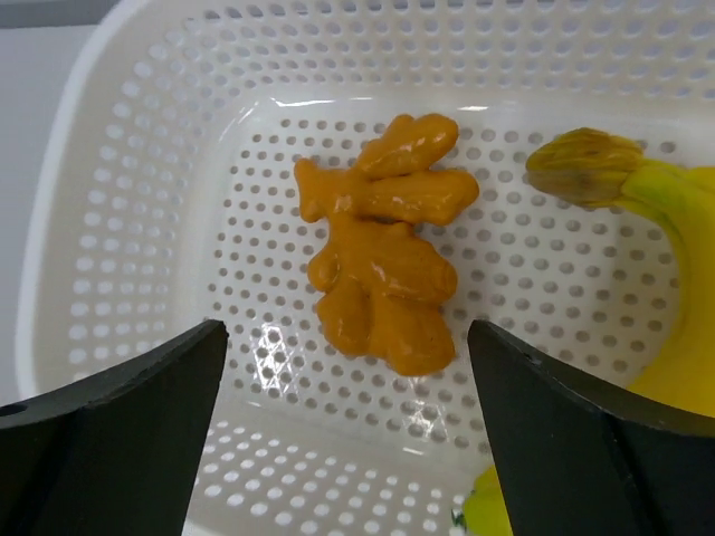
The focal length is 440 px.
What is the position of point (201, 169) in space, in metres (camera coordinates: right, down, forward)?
(-0.094, -0.062, 0.264)

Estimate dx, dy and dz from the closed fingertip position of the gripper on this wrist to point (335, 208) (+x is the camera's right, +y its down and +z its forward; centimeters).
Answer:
(-0.7, -5.3, 7.7)

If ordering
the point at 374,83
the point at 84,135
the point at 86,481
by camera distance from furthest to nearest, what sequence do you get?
the point at 374,83 > the point at 84,135 > the point at 86,481

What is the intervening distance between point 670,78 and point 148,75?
245mm

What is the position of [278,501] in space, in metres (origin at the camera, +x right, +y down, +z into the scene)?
(-0.034, 0.100, 0.189)

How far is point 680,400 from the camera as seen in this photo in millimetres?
144

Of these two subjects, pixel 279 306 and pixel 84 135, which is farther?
pixel 279 306

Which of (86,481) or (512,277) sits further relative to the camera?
(512,277)

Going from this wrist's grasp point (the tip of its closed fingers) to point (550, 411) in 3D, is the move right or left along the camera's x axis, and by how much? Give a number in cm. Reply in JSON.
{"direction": "right", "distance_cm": 4.4}

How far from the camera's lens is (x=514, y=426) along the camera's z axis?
110mm

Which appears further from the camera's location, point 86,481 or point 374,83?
point 374,83

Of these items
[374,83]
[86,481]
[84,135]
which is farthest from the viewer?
[374,83]

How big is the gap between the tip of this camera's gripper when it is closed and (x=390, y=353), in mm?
66

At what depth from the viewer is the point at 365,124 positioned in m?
0.246

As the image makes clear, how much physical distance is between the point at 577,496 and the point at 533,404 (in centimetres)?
2.2

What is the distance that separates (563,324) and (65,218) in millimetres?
246

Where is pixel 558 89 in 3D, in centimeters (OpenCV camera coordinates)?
(9.7, -8.8, 21.0)

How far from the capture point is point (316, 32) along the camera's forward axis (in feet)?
0.691

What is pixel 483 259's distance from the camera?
0.224 meters

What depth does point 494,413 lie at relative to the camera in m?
0.125

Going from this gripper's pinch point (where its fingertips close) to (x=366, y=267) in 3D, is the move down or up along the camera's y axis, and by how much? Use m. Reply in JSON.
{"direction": "up", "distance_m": 0.022}

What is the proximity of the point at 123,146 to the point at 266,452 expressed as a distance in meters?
0.175

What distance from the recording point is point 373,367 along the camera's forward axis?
235mm

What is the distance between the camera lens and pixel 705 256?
0.152 metres

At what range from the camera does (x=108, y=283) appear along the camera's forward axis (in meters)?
0.231

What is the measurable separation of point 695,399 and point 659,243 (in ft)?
0.286

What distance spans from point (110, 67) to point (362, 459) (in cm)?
23.0
